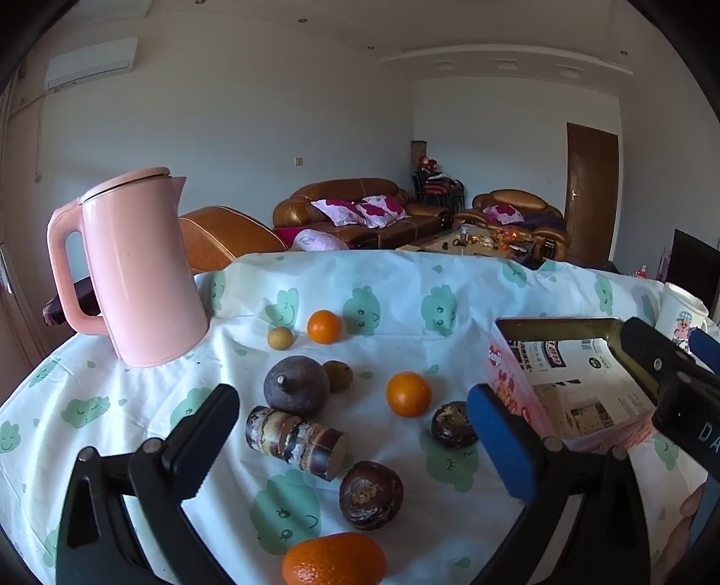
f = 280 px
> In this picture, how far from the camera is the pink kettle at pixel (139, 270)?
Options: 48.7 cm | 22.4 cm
22.4 cm
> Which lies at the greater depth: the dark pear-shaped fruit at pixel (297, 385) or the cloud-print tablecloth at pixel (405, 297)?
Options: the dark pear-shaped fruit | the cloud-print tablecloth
the cloud-print tablecloth
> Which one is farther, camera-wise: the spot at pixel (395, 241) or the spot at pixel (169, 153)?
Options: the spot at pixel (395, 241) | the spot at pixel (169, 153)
the spot at pixel (395, 241)
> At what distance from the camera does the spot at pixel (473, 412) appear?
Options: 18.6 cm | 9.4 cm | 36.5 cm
9.4 cm
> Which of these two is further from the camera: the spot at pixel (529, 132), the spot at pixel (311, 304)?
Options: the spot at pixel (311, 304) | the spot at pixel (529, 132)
the spot at pixel (529, 132)
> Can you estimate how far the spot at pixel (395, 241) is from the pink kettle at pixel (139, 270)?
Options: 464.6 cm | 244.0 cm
244.0 cm
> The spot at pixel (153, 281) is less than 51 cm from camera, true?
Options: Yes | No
Yes
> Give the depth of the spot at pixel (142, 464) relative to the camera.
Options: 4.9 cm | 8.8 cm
4.9 cm
